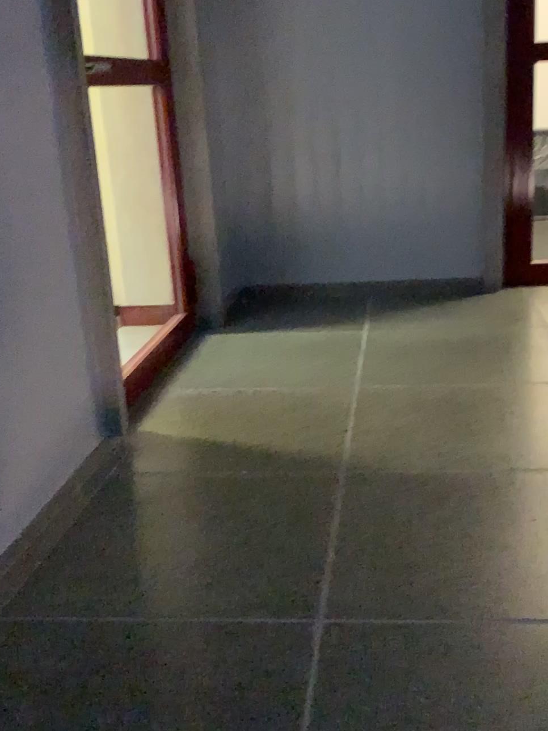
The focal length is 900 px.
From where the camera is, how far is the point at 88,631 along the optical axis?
5.75 ft

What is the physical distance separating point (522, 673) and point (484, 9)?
3.08 m

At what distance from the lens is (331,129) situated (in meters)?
4.08

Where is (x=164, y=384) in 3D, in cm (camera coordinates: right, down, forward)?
(-38, 7, 317)

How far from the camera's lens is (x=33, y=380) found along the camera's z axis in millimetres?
2127

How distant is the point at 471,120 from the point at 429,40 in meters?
0.40

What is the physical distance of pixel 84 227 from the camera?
2.42 metres

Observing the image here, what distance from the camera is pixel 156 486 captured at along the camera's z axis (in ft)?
7.79

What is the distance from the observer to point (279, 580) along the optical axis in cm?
189

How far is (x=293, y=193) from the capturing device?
13.7 feet

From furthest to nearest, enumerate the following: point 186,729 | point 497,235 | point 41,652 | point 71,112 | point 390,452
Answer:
point 497,235, point 390,452, point 71,112, point 41,652, point 186,729

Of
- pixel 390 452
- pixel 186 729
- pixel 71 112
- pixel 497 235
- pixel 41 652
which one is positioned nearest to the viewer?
pixel 186 729

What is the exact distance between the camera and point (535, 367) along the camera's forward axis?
3.09 meters

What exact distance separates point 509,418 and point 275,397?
2.50ft

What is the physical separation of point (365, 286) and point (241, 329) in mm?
745

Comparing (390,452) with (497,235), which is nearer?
(390,452)

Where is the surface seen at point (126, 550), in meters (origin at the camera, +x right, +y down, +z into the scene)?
(-0.33, 0.41, 2.06)

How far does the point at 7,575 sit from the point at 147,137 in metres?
2.27

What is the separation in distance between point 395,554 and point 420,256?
2.46m

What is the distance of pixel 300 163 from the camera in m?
4.14

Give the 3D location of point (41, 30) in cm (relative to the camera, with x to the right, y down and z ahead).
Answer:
(-55, -80, 215)

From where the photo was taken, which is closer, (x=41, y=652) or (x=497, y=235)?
(x=41, y=652)
